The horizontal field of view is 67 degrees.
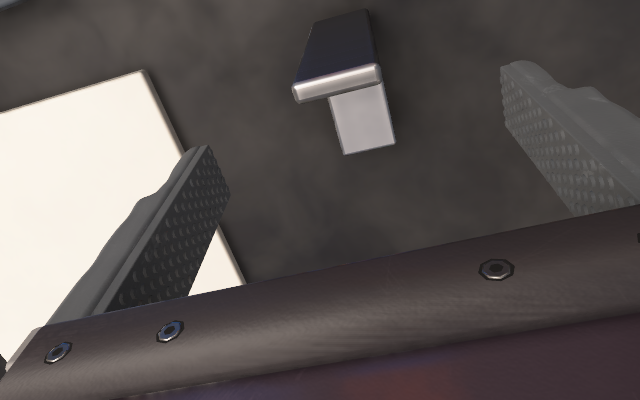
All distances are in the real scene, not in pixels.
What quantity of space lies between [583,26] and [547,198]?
94 millimetres

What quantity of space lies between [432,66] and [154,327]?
201mm

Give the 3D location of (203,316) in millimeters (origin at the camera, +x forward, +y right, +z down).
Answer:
(77, -19, 19)

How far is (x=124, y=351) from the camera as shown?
0.075 m

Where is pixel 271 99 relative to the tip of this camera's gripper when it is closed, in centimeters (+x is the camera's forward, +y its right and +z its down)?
(6.8, -3.8, -2.8)

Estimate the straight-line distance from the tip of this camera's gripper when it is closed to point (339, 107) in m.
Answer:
0.045

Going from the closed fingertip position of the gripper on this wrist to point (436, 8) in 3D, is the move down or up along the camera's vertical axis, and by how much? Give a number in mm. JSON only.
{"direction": "up", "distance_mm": 65}

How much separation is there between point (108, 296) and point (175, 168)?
7.1 centimetres

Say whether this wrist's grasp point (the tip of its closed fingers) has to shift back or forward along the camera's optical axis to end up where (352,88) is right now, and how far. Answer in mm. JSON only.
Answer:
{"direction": "back", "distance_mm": 43}

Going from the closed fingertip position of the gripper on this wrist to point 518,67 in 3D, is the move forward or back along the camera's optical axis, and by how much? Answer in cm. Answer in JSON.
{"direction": "back", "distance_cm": 2.4}

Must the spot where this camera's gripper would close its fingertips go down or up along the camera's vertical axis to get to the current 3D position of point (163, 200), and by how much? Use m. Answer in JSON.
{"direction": "down", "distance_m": 0.025}

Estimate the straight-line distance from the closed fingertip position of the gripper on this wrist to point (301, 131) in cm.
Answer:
8.1

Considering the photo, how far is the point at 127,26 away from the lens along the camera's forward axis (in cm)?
23.7

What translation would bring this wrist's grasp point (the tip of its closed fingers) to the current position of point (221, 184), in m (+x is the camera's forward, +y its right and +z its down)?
(0.008, -0.052, 0.018)

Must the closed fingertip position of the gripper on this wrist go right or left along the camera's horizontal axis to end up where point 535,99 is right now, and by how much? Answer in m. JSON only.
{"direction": "right", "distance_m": 0.048}

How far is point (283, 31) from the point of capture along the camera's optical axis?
0.234m

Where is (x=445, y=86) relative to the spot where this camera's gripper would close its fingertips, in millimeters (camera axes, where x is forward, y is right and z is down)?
(60, 51, -33)

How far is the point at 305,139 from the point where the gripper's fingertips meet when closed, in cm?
8.2

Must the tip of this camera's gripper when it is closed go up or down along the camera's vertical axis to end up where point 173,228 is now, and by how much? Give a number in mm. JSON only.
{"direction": "down", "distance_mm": 33}

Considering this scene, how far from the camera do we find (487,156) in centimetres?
26.2
